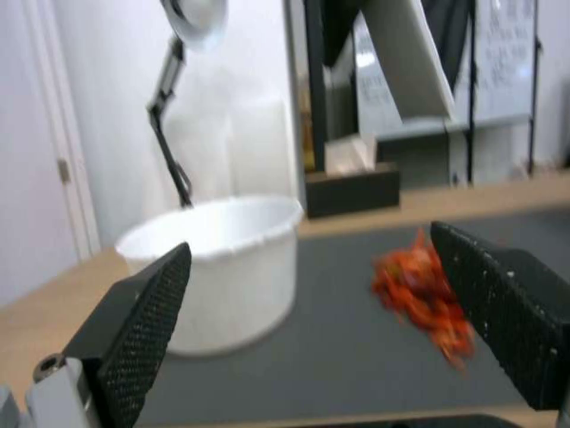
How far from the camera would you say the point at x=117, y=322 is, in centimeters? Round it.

Somewhere near 7 centimeters.

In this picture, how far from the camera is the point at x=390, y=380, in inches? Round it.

Depth: 10 inches.

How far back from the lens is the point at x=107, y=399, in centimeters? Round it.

Approximately 6 centimeters.

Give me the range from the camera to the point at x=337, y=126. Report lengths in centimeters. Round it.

I'd say 286 centimeters.

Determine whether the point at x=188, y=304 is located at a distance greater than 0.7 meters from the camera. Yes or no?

no

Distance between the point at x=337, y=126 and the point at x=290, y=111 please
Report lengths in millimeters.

Close to 2130 millimeters.

